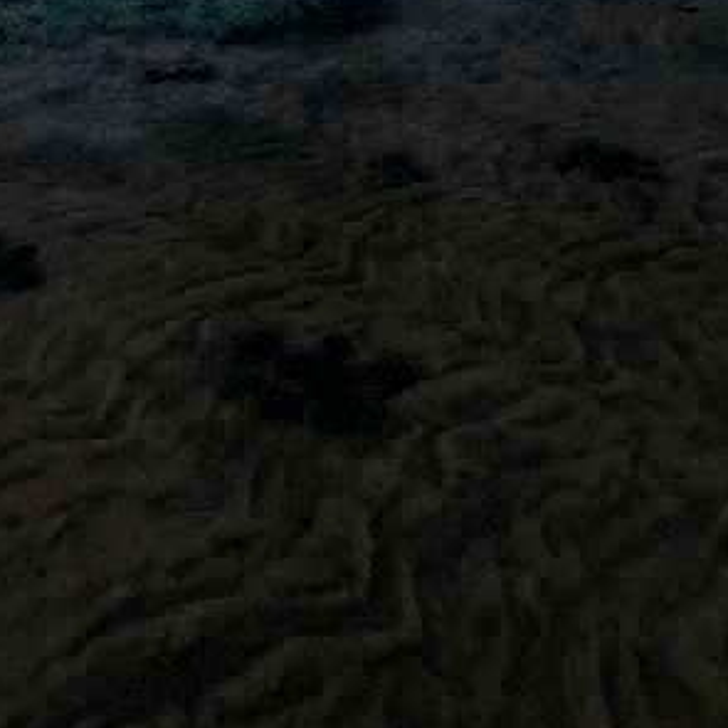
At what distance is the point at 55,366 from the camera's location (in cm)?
369

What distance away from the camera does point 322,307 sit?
388 centimetres

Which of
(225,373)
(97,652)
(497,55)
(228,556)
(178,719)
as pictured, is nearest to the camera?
(178,719)

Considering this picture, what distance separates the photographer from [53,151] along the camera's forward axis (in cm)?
592

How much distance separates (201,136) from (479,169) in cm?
225

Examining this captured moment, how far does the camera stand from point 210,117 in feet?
20.9

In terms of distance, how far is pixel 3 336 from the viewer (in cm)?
393

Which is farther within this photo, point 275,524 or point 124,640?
point 275,524

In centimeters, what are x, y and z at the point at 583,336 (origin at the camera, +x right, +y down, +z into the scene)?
(101, -13, 354)

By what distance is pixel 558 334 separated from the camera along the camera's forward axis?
11.5ft

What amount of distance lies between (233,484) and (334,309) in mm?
1152

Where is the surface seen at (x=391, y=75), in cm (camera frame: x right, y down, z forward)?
(25, -269, 703)

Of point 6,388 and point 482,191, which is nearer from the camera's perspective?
point 6,388

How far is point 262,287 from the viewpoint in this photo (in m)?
4.09

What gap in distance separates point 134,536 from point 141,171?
3340 mm

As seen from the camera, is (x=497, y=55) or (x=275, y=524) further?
(x=497, y=55)

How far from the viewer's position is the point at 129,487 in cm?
304

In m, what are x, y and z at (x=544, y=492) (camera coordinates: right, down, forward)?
(0.65, 0.44, 2.83)

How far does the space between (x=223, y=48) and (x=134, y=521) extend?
6973 mm

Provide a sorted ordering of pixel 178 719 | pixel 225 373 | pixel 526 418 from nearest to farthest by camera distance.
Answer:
pixel 178 719 → pixel 526 418 → pixel 225 373

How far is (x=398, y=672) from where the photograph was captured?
2.36 m

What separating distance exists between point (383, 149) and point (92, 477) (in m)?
3.27

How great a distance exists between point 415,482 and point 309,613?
0.60 meters
